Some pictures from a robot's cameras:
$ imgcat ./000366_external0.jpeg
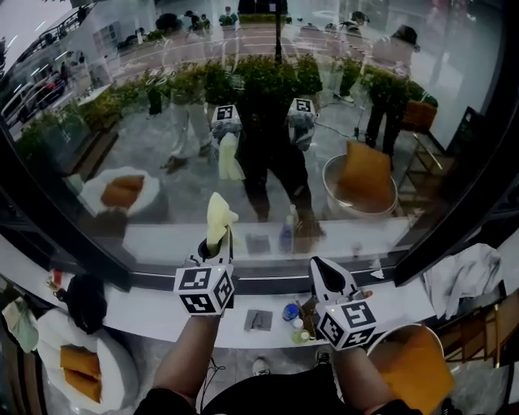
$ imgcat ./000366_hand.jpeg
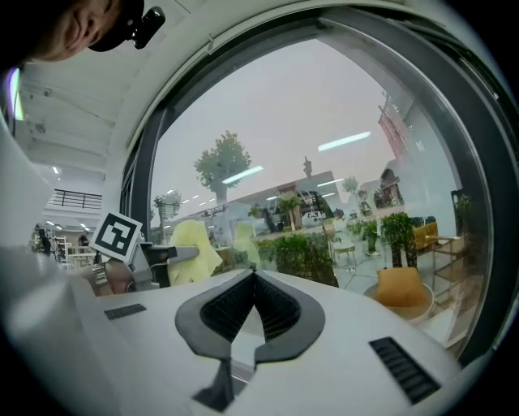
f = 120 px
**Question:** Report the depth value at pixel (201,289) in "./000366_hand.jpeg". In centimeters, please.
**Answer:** 14.1 cm

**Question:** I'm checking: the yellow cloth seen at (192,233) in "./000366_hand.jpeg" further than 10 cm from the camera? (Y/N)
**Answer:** Y

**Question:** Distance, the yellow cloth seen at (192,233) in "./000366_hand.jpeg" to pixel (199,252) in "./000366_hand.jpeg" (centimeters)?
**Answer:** 4.3 cm

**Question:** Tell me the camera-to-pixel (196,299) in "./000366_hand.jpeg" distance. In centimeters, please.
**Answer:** 12.9 cm

